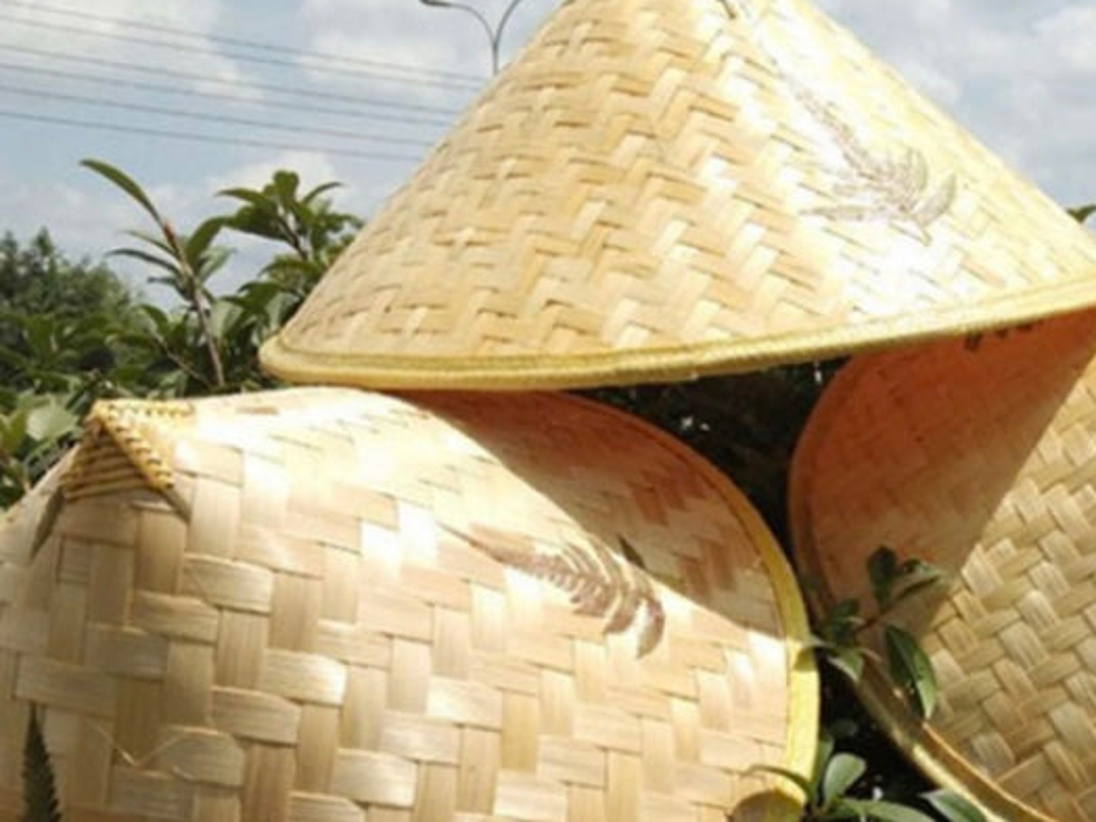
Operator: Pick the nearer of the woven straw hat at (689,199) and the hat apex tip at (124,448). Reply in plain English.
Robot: In this photo, of the woven straw hat at (689,199) and the hat apex tip at (124,448), the one closer to the camera is the hat apex tip.
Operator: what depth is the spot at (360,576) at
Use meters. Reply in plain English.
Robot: The estimated depth of the spot at (360,576) from the camera is 1.15 m.
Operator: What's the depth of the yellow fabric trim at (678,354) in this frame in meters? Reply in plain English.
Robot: Looking through the camera, the yellow fabric trim at (678,354) is about 1.25 m away.
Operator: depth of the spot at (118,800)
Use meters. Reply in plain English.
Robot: The camera is separated from the spot at (118,800) by 1.13 m.
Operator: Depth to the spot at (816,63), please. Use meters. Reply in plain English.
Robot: The spot at (816,63) has a depth from the camera of 1.38 m.
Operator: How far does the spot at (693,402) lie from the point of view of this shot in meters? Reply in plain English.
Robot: The distance from the camera to the spot at (693,402) comes out to 1.46 m.
